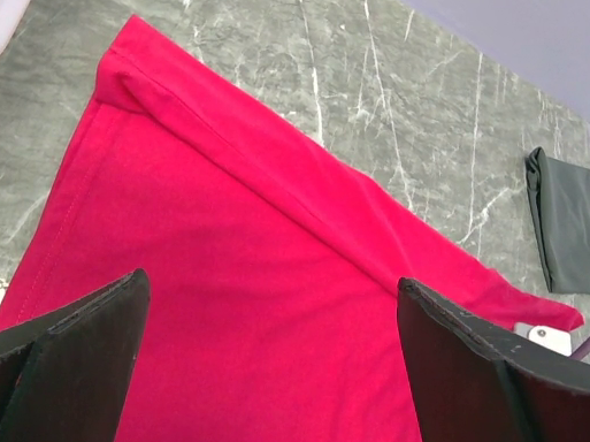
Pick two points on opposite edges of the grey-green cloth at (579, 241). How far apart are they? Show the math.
Physical size ≈ 20.2 cm
Edge pixels: (563, 161), (589, 292)
Size in the image = √((589 − 563)² + (292 − 161)²) = 134 px
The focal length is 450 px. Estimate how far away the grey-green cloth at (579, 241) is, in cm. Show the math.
Depth = focal length × physical size / size in the image = 450 × 20.2 / 134 = 67.8 cm
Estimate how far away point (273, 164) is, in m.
0.398
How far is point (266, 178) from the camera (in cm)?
39.0
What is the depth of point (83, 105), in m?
0.326
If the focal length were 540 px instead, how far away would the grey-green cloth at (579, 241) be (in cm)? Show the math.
Depth = focal length × physical size / size in the image = 540 × 20.2 / 134 = 81.4 cm
